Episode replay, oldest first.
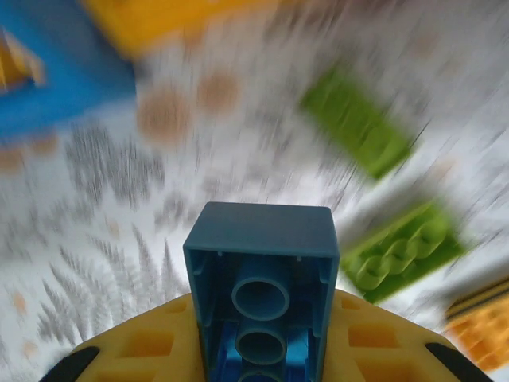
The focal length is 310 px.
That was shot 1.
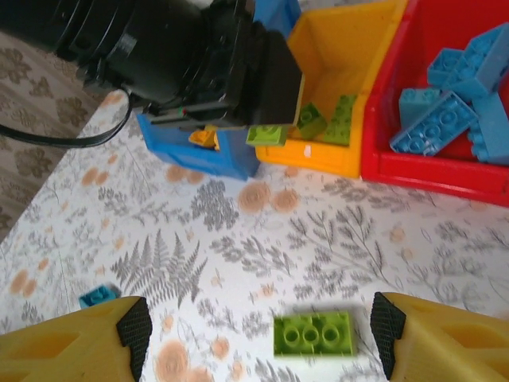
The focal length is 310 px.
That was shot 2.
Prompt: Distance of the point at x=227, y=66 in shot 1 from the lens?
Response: Depth: 19.4 cm.

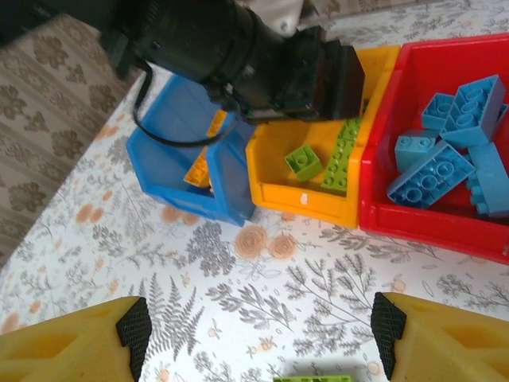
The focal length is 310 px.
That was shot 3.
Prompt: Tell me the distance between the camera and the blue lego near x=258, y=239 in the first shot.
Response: 6.3 cm from the camera.

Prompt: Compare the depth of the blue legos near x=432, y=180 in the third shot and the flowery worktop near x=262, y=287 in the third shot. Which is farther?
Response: That's the flowery worktop.

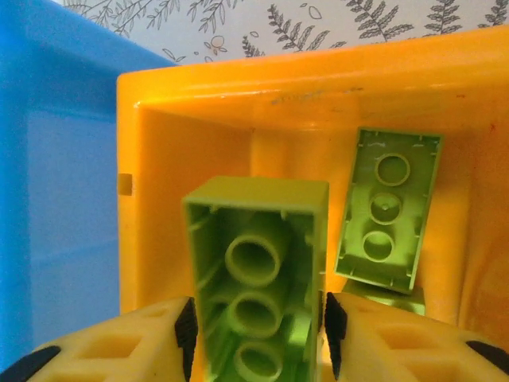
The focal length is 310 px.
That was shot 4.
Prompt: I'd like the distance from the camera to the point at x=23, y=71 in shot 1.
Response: 21.9 cm.

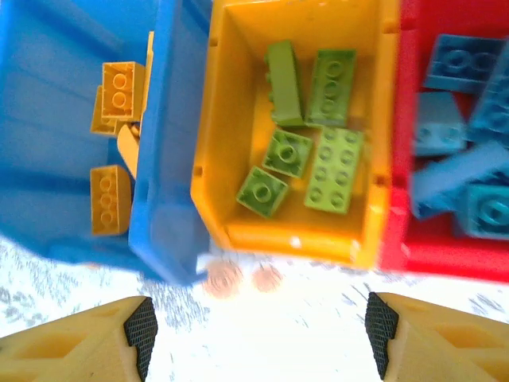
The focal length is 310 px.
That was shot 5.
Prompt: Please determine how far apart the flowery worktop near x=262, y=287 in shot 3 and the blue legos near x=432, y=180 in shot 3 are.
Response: About 19.1 cm, straight-line.

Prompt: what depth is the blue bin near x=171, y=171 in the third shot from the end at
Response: It's 42.5 cm away.

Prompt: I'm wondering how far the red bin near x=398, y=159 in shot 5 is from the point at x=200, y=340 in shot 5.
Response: Roughly 22.7 cm.

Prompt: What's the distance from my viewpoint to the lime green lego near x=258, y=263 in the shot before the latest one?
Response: Roughly 8.5 cm.

